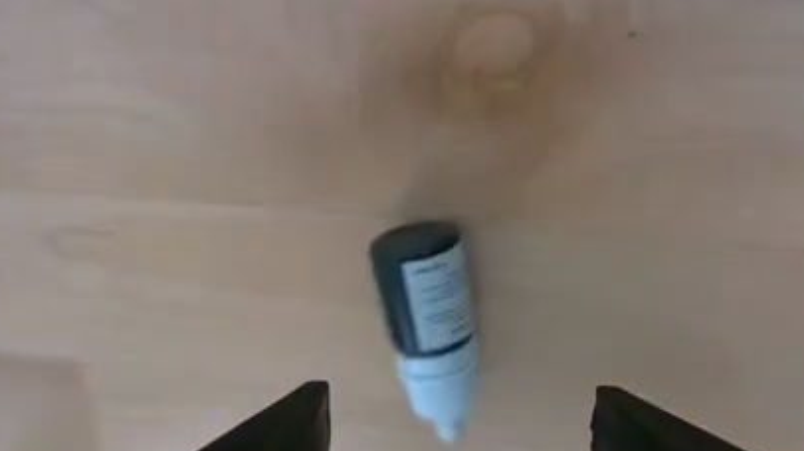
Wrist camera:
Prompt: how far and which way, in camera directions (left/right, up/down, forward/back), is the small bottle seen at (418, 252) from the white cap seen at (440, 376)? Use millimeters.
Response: left 5 / up 27 / back 9

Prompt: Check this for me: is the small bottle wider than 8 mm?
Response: Yep

